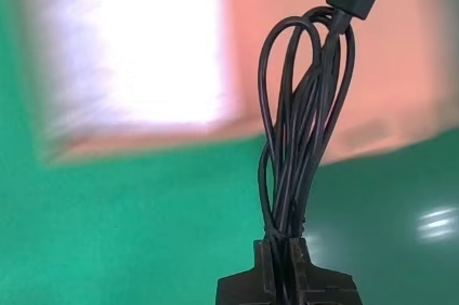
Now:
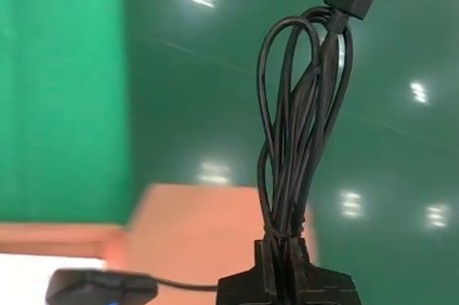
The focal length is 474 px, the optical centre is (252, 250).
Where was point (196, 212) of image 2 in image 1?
out of view
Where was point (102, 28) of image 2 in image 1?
out of view
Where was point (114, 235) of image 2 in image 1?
out of view
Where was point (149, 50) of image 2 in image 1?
out of view
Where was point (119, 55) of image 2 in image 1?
out of view
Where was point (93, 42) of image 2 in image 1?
out of view
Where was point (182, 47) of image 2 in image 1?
out of view
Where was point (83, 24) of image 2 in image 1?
out of view
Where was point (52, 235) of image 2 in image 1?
out of view
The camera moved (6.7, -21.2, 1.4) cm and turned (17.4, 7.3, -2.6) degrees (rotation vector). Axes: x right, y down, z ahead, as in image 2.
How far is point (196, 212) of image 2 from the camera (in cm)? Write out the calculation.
Match in image 1: out of view, so can't triangulate
Estimated depth ≈ 49.5 cm
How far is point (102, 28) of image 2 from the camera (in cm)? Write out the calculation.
Match in image 1: out of view, so can't triangulate
Estimated depth ≈ 52.8 cm
